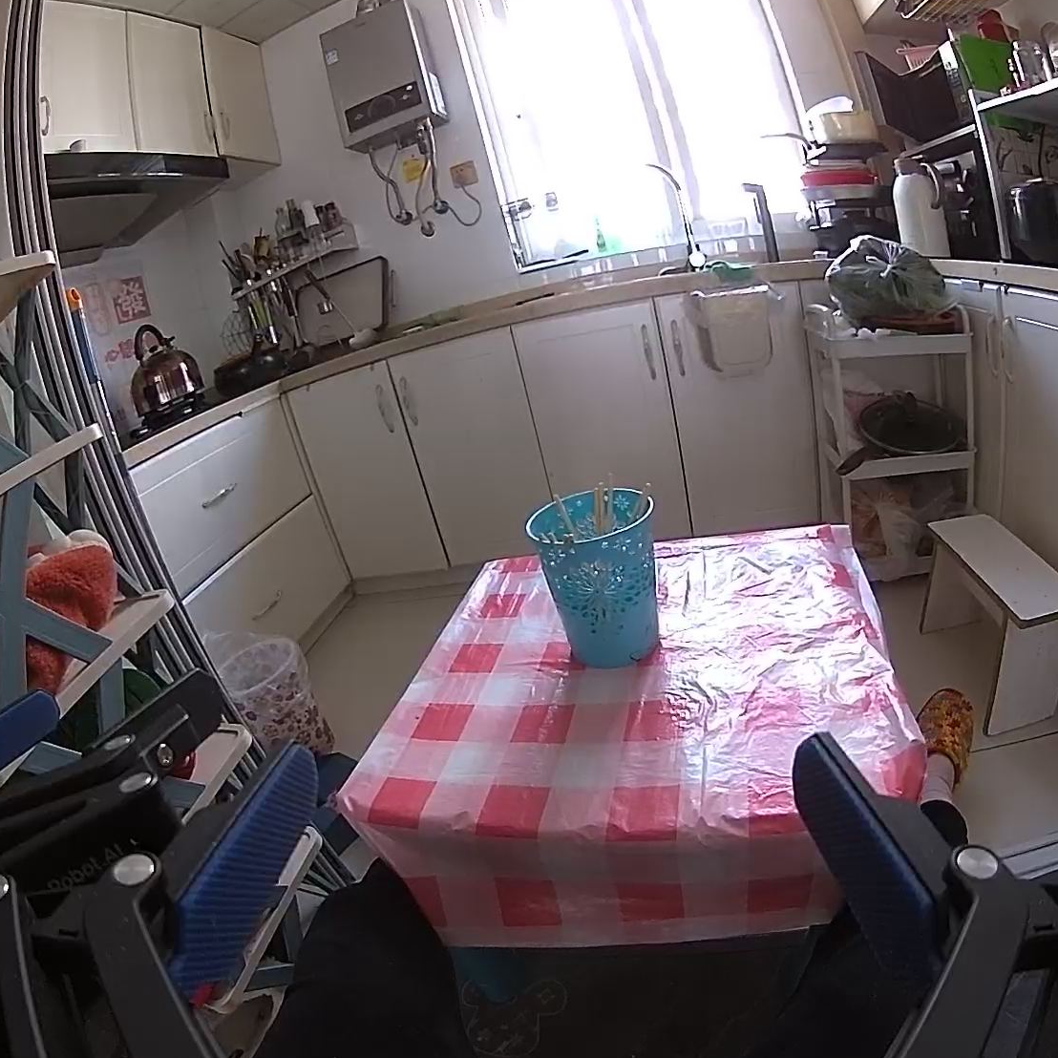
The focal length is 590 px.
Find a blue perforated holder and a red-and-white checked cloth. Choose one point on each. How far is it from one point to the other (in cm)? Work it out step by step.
Blue perforated holder: at (604, 579), depth ≈ 56.4 cm
Red-and-white checked cloth: at (652, 734), depth ≈ 51.8 cm
Difference in the image plane ≈ 14.8 cm
Depth difference = 56.4 - 51.8 = 4.6 cm
Total distance = √(difference in the image plane² + depth difference²) = √(14.8² + 4.6²) = 15.5 cm
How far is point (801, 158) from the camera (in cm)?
148.5
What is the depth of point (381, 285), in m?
1.856
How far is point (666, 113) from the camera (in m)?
1.506
